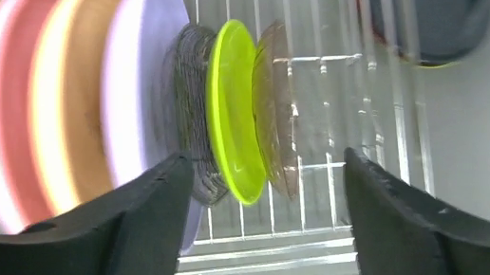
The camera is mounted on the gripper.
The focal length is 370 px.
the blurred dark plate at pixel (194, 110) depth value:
23.9cm
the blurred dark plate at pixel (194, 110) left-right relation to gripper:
Left
